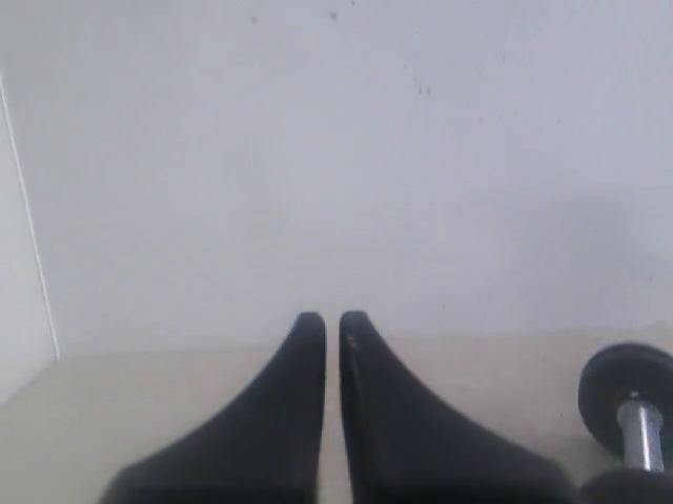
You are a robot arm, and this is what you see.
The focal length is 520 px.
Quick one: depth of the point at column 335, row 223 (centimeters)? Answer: 60.9 cm
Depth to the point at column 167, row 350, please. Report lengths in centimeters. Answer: 66.4 cm
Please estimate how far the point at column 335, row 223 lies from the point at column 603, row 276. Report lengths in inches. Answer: 12.8 in
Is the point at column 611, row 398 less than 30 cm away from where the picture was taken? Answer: no
